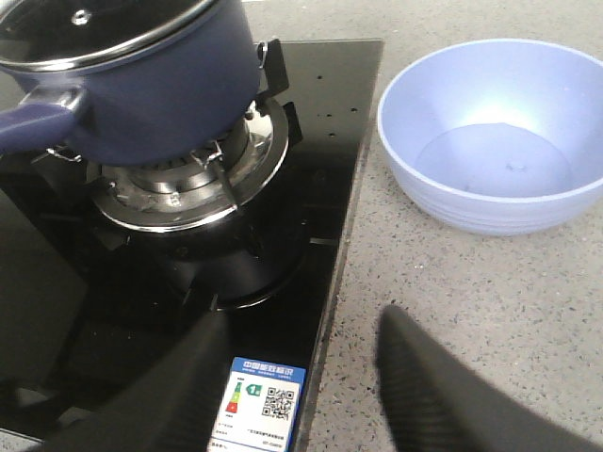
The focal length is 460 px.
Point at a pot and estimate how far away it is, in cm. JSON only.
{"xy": [130, 82], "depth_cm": 26.6}
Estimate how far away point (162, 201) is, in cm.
36.9
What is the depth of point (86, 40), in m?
0.258
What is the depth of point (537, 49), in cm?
31.2
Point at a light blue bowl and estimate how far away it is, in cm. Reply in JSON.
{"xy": [491, 124], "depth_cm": 35.0}
